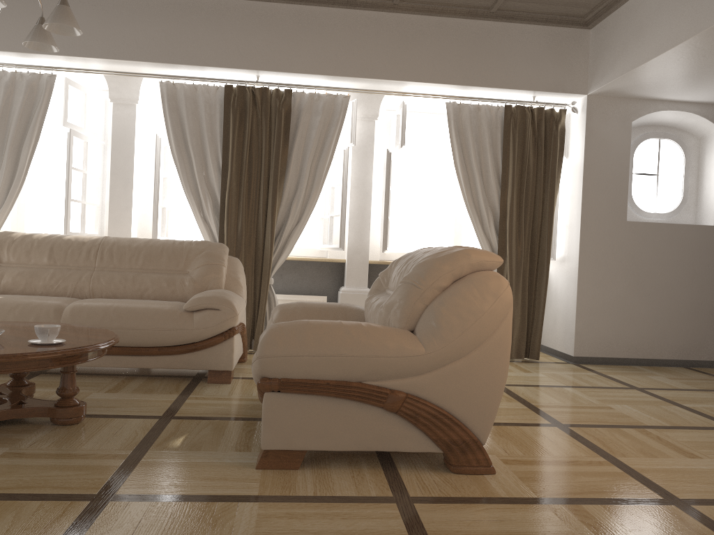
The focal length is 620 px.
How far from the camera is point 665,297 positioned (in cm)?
538

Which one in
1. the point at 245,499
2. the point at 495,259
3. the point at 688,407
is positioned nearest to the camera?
the point at 245,499

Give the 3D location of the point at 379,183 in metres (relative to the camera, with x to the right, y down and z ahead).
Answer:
(0.22, -0.82, 6.02)

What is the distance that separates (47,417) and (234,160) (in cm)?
270

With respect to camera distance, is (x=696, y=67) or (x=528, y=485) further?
(x=696, y=67)

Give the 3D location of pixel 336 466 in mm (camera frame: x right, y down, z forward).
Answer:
(-81, 785, 2439)

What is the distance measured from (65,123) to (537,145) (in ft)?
13.2

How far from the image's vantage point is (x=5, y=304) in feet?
12.3

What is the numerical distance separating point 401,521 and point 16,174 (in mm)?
4485

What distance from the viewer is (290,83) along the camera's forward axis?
5129 mm

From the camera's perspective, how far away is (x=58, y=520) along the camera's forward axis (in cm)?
185

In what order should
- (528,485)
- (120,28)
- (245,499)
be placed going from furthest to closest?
(120,28) → (528,485) → (245,499)

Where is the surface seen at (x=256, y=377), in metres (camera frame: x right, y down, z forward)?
(-0.39, 0.42, 2.39)

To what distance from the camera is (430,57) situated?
16.8 feet

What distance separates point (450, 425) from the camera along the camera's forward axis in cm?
240

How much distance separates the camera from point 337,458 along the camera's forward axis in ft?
8.31

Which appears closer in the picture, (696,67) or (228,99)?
(696,67)

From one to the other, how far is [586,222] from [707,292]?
1268 mm

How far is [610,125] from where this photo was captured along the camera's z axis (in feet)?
17.4

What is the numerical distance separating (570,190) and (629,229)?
605 mm

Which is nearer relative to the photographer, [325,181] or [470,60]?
[470,60]

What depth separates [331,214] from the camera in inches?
226

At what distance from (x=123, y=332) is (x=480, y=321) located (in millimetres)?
2325
